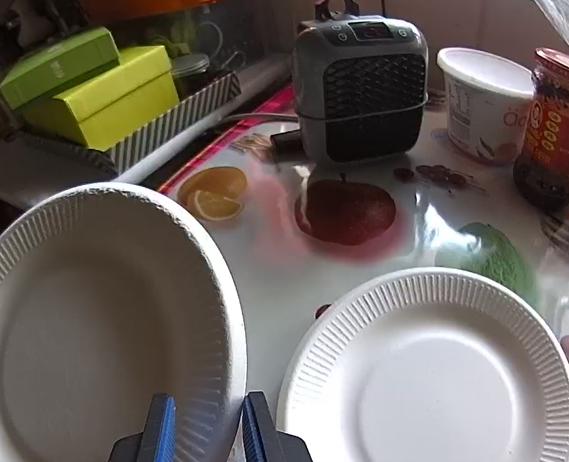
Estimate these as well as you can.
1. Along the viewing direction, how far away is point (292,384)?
193mm
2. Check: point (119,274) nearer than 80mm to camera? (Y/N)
N
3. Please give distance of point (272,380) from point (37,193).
398mm
